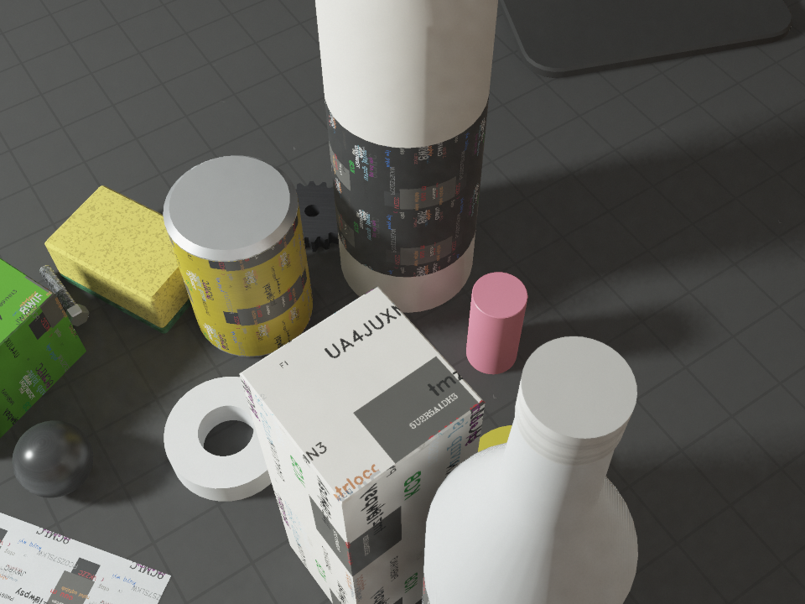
**which of pixel (63, 569) and the box located at (361, 445) does the camera see from farther away
A: the box located at (361, 445)
B: pixel (63, 569)**
B: pixel (63, 569)

**How far does the camera sit from the cylinder located at (495, 322)?
A: 26.9 cm
B: 13.3 cm
C: 54.6 cm**
C: 54.6 cm

**Work out how far the bolt located at (64, 297) is from the camera's viewpoint.
A: 95.6 cm
B: 61.7 cm**
B: 61.7 cm

**How far is the bolt located at (64, 297) from the cylinder located at (495, 322)?
A: 51.4 cm
B: 14.9 cm
C: 27.7 cm**
C: 27.7 cm

**how far away is pixel (282, 212) from the camera in this shot
A: 52.6 cm
B: 28.9 cm
C: 95.8 cm
D: 15.9 cm**
A: 52.6 cm

**distance camera pixel (427, 81)
A: 45.5 cm
B: 70.5 cm**
A: 45.5 cm

